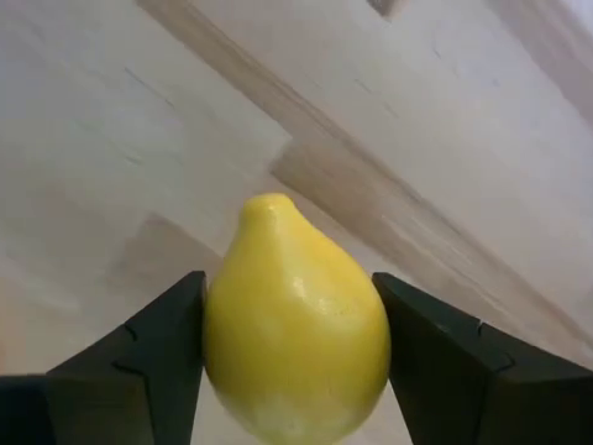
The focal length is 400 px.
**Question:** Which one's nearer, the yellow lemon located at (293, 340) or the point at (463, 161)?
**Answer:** The yellow lemon located at (293, 340).

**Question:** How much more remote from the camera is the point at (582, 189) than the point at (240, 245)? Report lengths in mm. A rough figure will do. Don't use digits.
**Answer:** Sixty-six millimetres.

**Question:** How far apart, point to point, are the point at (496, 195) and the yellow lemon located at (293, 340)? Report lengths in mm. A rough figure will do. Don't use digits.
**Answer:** One hundred four millimetres.

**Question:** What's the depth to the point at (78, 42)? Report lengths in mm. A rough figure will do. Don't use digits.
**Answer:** One hundred five millimetres.

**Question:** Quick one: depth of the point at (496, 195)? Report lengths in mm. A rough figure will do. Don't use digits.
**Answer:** One hundred forty-eight millimetres.

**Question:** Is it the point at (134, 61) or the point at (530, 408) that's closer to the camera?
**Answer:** The point at (530, 408).

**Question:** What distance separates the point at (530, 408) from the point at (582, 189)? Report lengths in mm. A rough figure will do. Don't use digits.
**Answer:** One hundred twenty-eight millimetres.

